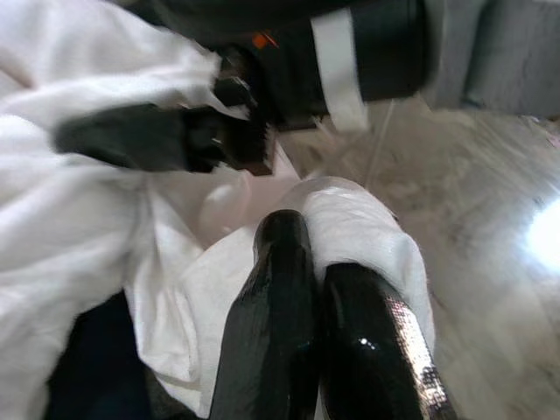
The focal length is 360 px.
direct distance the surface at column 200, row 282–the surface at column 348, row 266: 6.5 cm
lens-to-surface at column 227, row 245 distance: 12.5 cm
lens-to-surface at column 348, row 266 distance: 6.9 cm
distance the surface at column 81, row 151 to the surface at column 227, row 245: 7.4 cm
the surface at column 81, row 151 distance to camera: 14.2 cm
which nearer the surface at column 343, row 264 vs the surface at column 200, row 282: the surface at column 343, row 264
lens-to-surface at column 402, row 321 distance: 6.1 cm
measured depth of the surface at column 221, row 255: 12.3 cm
